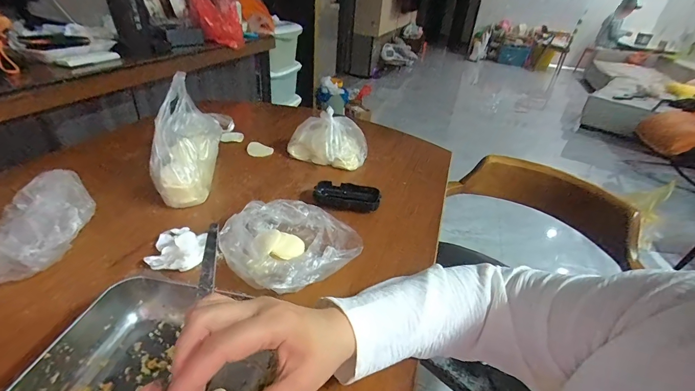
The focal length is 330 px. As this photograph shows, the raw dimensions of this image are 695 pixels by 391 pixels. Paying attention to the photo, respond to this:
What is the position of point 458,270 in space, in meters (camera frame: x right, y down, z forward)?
(0.130, 0.089, 0.392)

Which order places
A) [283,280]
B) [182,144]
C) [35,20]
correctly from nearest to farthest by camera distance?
[283,280] → [182,144] → [35,20]

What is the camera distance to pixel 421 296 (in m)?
0.342

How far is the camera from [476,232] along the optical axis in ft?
6.652

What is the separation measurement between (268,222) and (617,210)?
90.2cm

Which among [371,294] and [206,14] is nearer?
[371,294]

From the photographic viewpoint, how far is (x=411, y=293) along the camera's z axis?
34.2cm

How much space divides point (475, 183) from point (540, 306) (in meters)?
0.713

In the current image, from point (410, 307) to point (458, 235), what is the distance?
71.21 inches

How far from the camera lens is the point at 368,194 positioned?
579 millimetres

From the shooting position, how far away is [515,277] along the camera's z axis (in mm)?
389

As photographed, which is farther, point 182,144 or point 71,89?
point 71,89

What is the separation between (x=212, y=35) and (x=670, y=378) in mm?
1351

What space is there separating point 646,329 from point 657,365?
0.079 ft

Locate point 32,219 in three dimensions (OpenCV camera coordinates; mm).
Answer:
(-364, 27, 384)

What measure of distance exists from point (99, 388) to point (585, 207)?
1067 millimetres

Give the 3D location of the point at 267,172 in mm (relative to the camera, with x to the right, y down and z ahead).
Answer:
(-155, -44, 640)

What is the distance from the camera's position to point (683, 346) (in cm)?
22.1

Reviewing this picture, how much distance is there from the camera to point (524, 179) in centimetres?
96.9

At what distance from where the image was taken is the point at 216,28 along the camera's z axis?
1118 mm

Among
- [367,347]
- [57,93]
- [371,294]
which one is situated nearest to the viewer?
[367,347]

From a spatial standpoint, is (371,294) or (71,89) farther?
(71,89)

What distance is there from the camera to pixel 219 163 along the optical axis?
0.650m
